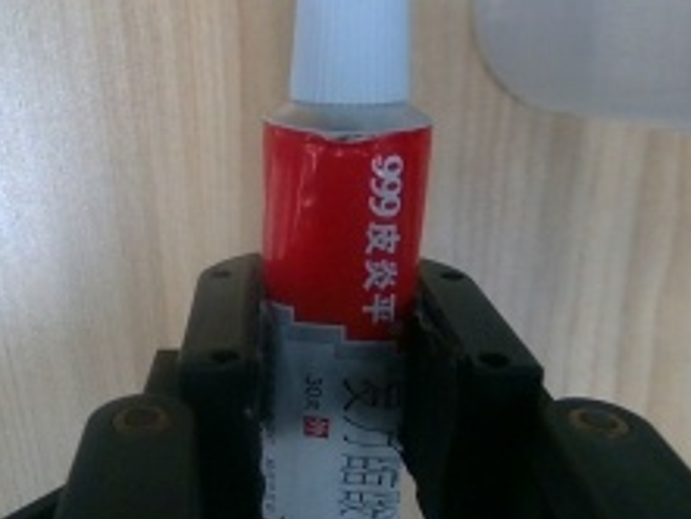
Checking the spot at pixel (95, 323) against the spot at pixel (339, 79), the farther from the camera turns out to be the spot at pixel (95, 323).
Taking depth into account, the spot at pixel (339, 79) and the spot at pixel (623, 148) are 13.8 cm apart.
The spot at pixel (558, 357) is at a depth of 21.5 cm.
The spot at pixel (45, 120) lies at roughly 16.0 cm from the camera.
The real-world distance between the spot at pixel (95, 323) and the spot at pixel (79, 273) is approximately 1.5 cm.
